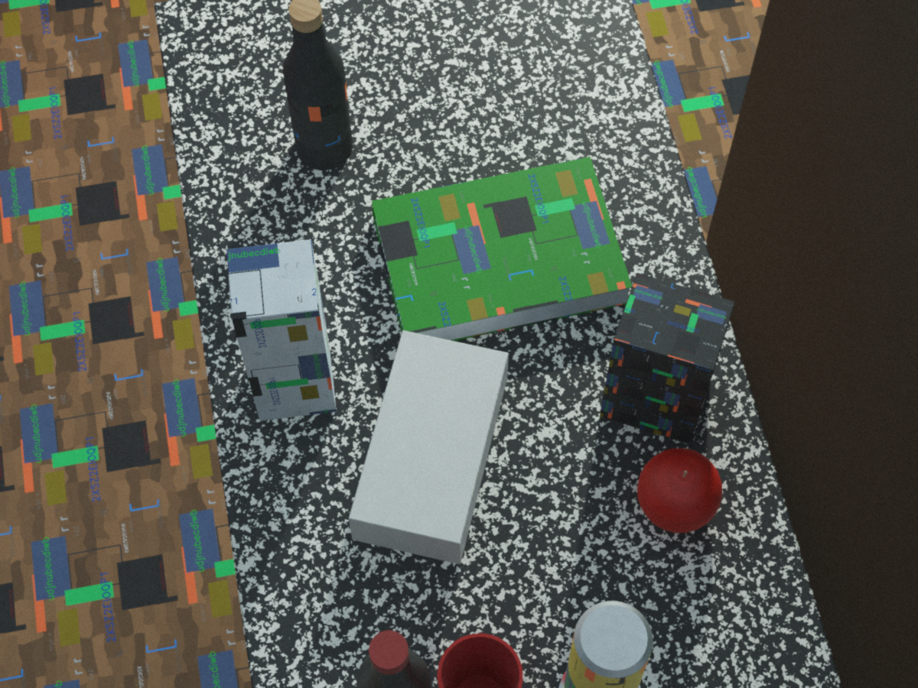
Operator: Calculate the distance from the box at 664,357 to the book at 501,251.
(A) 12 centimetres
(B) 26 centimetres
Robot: B
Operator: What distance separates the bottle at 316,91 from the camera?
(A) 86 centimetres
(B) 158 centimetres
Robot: B
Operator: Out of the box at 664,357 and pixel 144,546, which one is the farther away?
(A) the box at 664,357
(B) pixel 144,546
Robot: B
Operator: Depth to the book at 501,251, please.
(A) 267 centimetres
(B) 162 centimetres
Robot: B
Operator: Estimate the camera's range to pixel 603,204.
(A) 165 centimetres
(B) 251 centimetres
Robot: A
